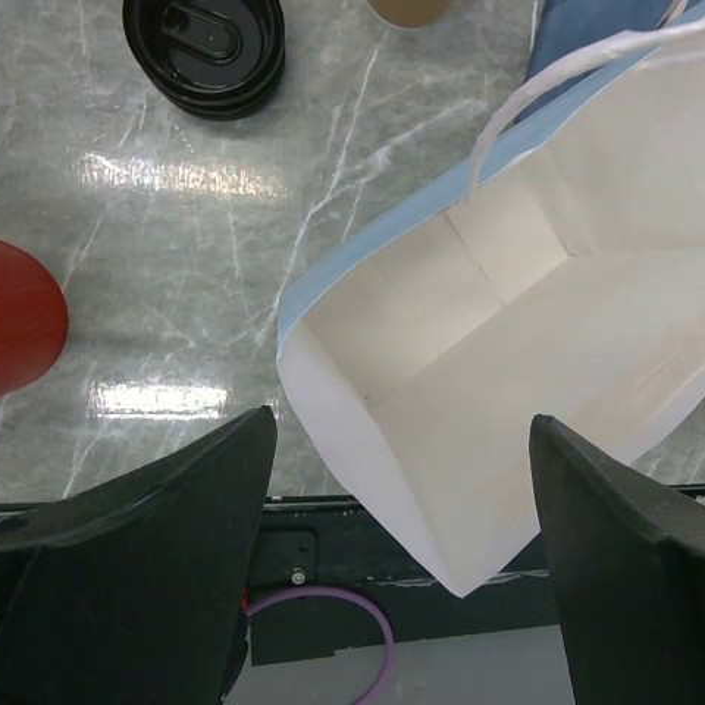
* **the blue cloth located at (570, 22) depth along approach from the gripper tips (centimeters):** 38.9
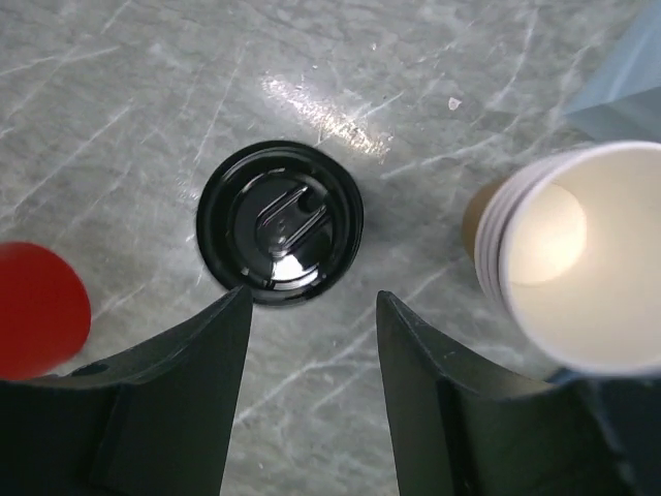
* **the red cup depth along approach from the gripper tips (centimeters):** 6.6
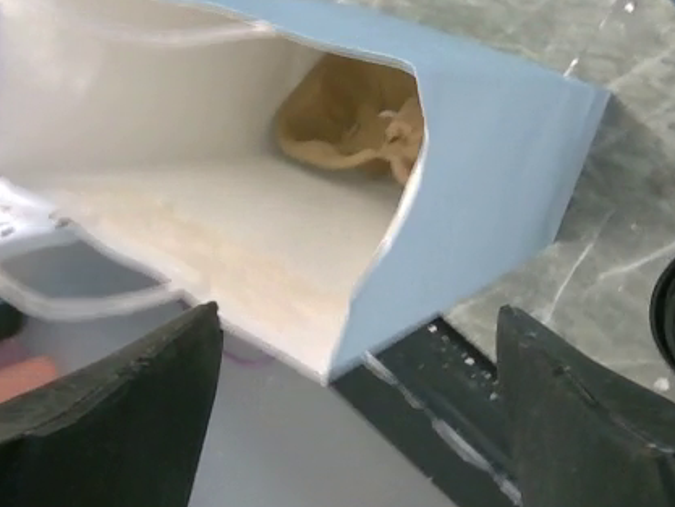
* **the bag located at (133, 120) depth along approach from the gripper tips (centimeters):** 19.5
